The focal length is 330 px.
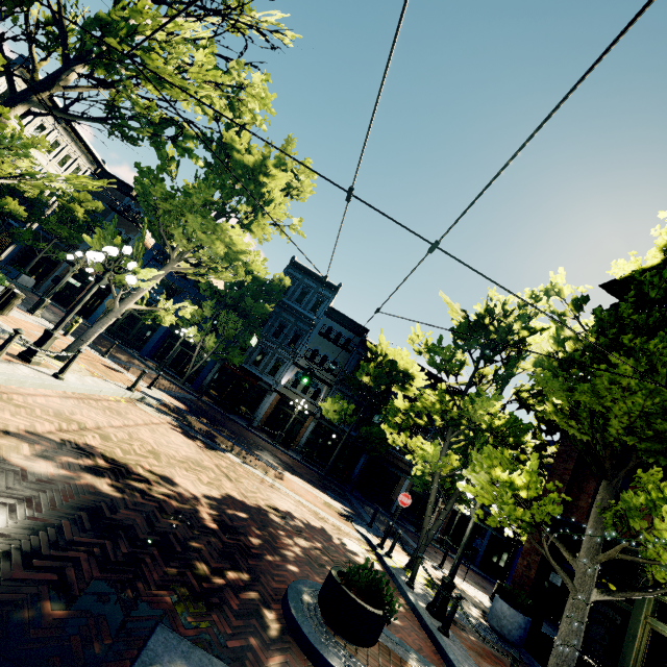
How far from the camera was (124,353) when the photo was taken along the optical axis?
2270 centimetres

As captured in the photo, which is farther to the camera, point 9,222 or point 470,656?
point 9,222

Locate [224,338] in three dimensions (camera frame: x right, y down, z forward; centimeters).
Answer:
(-832, 36, 2547)

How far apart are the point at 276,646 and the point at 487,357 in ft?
40.1

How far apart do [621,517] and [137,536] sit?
7497 mm

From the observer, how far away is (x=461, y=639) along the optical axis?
765cm

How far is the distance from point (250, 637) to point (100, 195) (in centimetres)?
3676

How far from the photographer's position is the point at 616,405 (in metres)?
5.89

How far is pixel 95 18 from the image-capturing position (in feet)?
14.4

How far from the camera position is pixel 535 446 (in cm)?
1507

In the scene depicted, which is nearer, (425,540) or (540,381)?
(540,381)

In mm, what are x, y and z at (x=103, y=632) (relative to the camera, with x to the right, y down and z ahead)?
(-1950, 2534, 2830)

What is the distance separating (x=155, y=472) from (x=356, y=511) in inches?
531

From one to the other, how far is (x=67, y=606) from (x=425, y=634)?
716 centimetres

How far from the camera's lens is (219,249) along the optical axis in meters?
10.7

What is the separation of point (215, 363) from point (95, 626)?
26034 mm

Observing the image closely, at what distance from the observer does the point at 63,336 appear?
14.4 meters

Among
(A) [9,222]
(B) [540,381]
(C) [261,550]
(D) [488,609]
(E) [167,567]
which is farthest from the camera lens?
(A) [9,222]

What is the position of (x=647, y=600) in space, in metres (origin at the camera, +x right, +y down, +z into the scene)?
(7.35, 6.26, 7.80)

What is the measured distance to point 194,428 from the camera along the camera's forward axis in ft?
42.2

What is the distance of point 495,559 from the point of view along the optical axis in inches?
1094

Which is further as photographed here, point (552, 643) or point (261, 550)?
point (552, 643)

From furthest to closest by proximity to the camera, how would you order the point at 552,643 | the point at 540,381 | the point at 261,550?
the point at 552,643, the point at 540,381, the point at 261,550
